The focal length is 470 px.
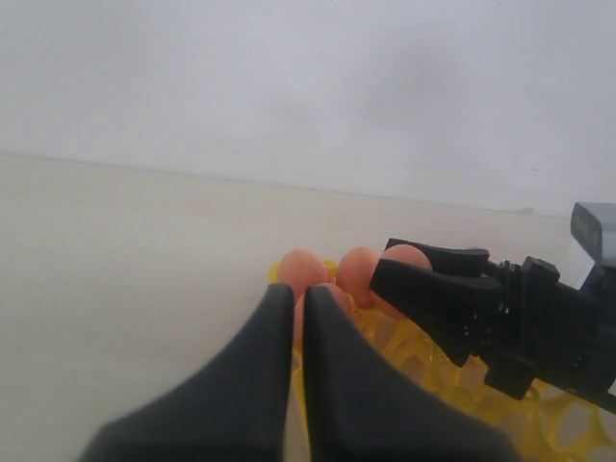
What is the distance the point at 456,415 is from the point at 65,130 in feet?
2.064

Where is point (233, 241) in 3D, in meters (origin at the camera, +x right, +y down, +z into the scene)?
(-0.078, 0.034, 0.507)

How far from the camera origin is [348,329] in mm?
89

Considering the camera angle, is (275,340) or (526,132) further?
(526,132)

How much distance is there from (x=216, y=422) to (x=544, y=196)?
2.301 feet

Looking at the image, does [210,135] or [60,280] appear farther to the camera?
[210,135]

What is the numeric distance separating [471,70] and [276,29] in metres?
0.234

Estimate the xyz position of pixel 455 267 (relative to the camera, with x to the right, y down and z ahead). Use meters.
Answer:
(0.084, 0.032, 0.268)

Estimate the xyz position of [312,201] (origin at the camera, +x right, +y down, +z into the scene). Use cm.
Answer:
(0.8, -1.1, 61.7)

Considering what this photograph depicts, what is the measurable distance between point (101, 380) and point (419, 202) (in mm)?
466

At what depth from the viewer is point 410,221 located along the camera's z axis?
607 millimetres

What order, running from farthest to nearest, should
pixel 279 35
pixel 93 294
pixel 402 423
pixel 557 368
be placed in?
pixel 279 35, pixel 93 294, pixel 557 368, pixel 402 423

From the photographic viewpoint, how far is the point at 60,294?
1.303ft

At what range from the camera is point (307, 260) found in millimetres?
390

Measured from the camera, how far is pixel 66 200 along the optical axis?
53.0 cm

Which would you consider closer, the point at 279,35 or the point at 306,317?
the point at 306,317

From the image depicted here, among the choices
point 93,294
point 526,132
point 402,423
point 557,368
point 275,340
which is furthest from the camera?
point 526,132

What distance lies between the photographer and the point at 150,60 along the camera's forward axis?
0.547 metres

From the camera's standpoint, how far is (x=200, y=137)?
23.60 inches

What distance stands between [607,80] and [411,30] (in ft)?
0.831

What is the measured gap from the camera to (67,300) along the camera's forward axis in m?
0.391

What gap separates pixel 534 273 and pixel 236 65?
0.420m

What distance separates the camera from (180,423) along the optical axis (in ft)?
0.186
